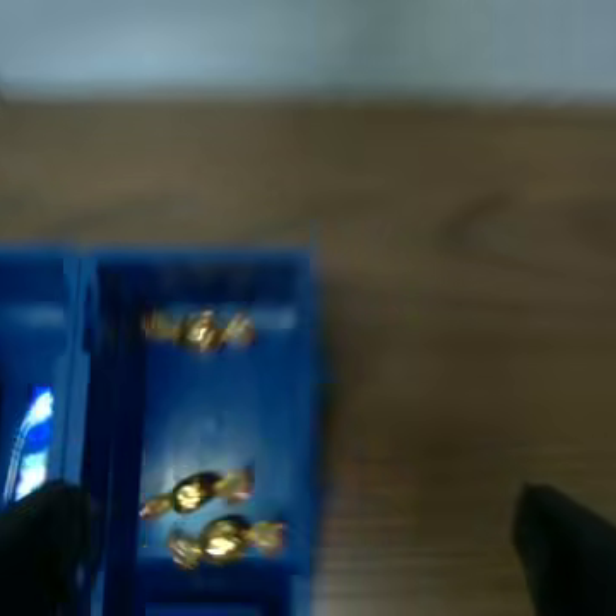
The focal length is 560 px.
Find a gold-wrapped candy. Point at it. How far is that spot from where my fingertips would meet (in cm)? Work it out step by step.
Where the fingertips would meet: pixel (308, 485), depth ~ 9.9 cm
Gold-wrapped candy: pixel (209, 486), depth ~ 29.3 cm
Ahead = object depth - fingertip depth = 29.3 - 9.9 = 19.4 cm
Right of the fingertips ~ -5.1 cm
Down from the fingertips ~ 6.1 cm
Total distance = sqrt(ahead**2 + right**2 + down**2) = sqrt(19.4**2 + (-5.1)**2 + 6.1**2) = 21.0 cm
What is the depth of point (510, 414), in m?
0.312
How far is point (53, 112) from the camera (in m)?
0.341
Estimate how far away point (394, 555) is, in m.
0.294
